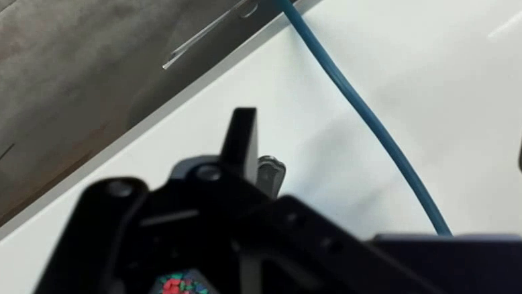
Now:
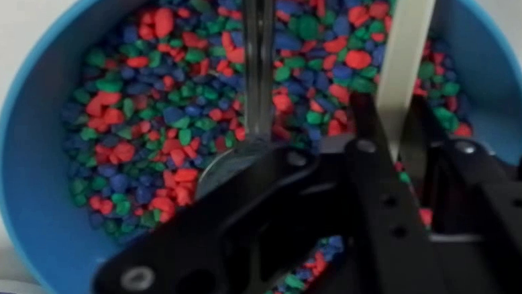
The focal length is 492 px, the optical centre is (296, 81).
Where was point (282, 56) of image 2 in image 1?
hidden
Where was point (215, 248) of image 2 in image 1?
on the gripper
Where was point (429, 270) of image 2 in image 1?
on the gripper
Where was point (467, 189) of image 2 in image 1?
on the gripper
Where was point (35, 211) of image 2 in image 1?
out of view
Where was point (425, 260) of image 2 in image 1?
on the gripper
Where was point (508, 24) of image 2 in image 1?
hidden
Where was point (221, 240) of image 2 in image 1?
on the gripper
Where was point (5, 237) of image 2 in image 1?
out of view
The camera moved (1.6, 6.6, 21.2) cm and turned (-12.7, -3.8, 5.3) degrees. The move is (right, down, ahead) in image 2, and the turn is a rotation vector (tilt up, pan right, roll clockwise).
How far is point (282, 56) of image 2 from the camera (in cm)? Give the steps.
In image 1: hidden, so can't triangulate
Estimated depth ≈ 17.6 cm
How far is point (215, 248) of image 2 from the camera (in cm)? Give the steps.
In image 1: it moves with the camera, so can't triangulate
Estimated depth ≈ 9.3 cm
